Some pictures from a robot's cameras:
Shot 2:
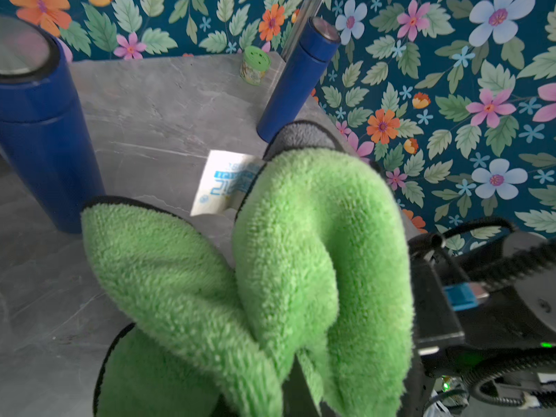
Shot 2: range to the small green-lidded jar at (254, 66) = 0.57 meters
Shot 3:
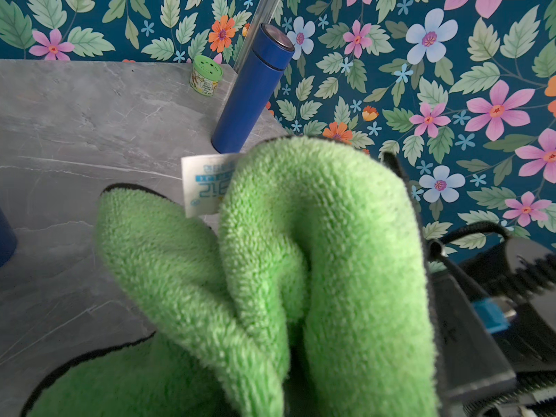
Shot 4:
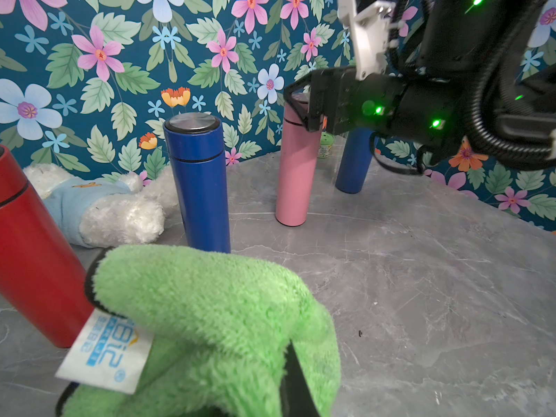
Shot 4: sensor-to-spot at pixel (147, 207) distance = 0.31 meters
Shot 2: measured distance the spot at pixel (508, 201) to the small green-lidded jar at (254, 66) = 0.63 meters
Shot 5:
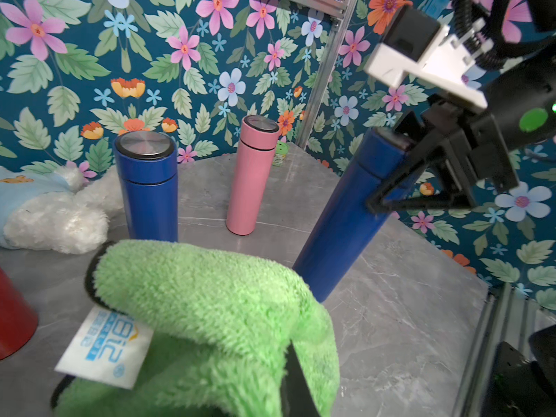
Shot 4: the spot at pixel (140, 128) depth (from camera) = 0.49 meters
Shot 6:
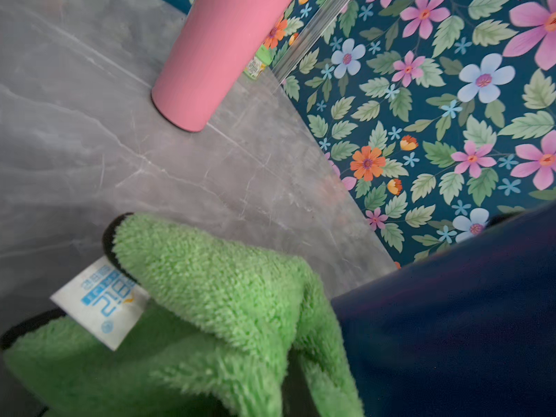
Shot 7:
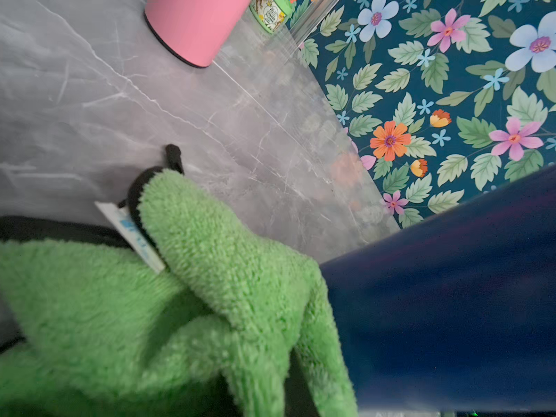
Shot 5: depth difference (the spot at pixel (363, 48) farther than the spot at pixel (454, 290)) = 0.16 meters
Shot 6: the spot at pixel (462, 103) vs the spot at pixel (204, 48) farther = the spot at pixel (462, 103)
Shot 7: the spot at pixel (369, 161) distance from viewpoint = 0.59 meters
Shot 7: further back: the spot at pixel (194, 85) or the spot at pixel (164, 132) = the spot at pixel (194, 85)
